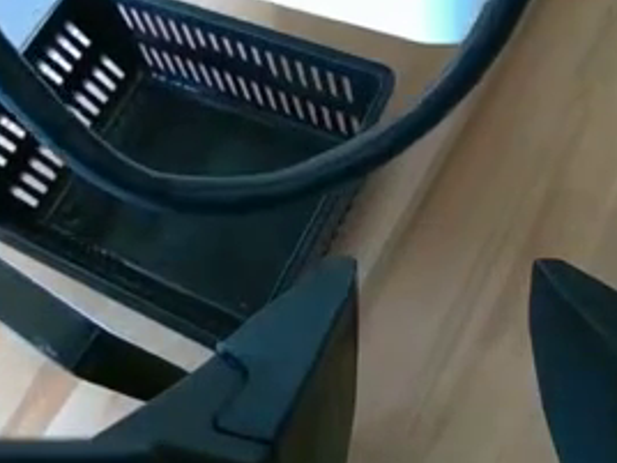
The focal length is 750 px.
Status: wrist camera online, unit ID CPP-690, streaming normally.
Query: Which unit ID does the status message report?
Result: The status message reports unit ID CPP-690.
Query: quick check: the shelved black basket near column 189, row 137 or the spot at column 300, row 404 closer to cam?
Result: spot at column 300, row 404
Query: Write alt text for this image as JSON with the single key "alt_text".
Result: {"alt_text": "Wrist-camera view of an empty dark slotted basket on a wooden surface, partly crossed by a dark cable"}
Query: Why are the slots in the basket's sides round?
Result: They aren't round; they're elongated.
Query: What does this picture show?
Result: An empty dark plastic basket with slotted sides sits on a light wooden surface, with a dark cable curving in front of it and dark gripper fingers at the bottom and right.
